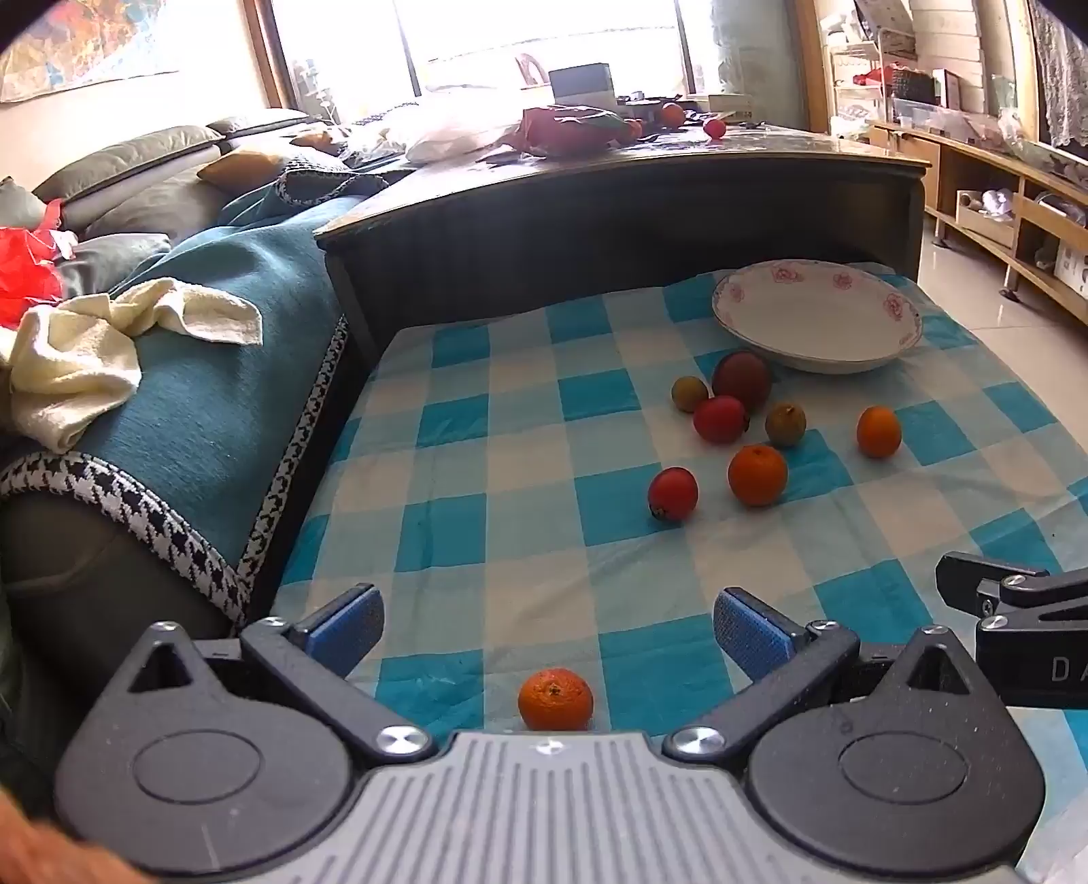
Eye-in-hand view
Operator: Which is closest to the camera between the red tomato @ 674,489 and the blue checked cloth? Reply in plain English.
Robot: Pretty sure it's the red tomato.
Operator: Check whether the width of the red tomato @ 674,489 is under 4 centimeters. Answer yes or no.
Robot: Yes
